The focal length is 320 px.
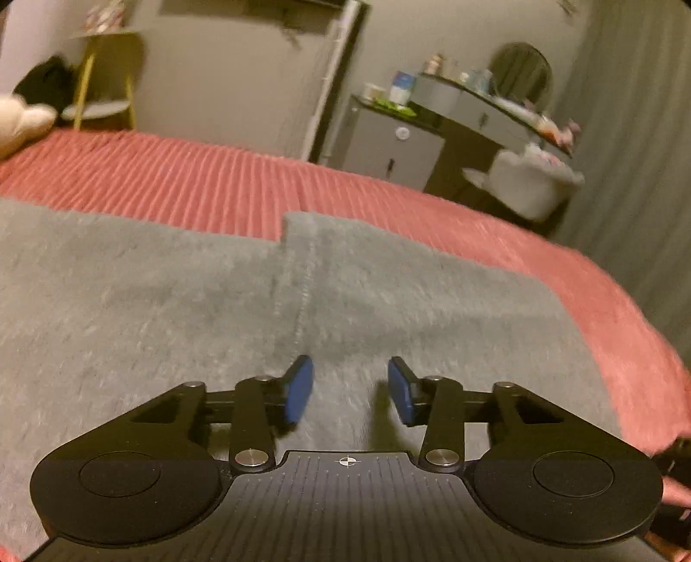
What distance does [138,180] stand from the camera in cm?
28.4

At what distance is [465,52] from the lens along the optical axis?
1246mm

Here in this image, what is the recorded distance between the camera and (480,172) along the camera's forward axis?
1339 millimetres

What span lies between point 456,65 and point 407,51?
0.267m

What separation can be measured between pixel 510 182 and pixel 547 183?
16.3 centimetres

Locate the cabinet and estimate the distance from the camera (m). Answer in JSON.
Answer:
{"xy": [389, 147], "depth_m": 1.237}

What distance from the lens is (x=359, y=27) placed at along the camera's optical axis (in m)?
1.038

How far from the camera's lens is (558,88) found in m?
1.324

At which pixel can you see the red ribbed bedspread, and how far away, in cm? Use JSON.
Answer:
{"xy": [173, 173], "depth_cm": 31.3}

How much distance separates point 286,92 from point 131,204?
1.519 meters

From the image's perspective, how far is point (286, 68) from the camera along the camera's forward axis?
136.0 cm

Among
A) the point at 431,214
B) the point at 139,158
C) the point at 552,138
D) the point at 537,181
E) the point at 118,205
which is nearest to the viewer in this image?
the point at 118,205

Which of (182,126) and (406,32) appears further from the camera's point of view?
(182,126)

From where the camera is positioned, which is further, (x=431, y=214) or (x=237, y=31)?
(x=237, y=31)

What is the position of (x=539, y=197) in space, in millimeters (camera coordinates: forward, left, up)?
(1149, -809, 370)

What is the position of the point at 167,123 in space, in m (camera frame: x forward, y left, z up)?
(1.439, 1.015, 0.911)

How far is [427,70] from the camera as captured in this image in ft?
4.194

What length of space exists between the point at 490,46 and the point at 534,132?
1.792 feet

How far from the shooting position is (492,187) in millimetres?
1244

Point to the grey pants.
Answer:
(173, 294)
